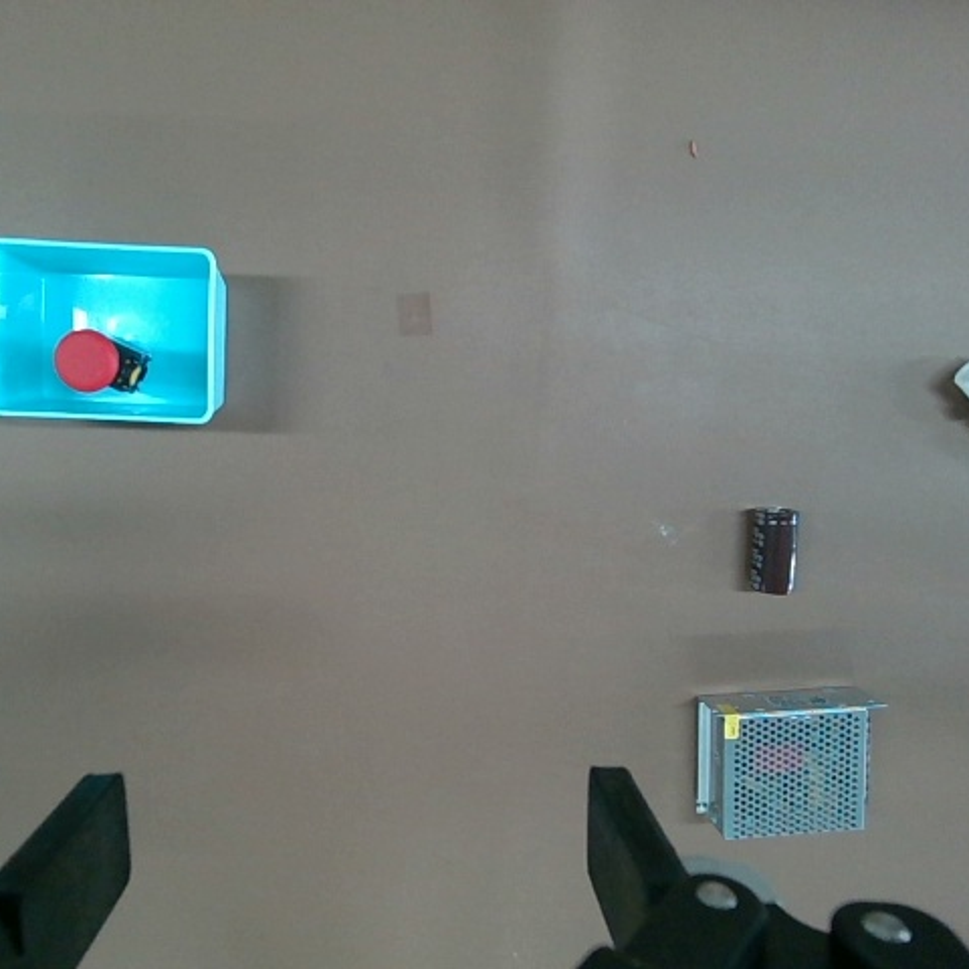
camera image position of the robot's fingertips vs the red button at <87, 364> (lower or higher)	Lower.
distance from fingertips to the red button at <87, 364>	39.4 cm.
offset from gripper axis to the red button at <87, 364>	Left 19.0 cm / up 11.3 cm.
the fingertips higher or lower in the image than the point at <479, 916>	Higher.
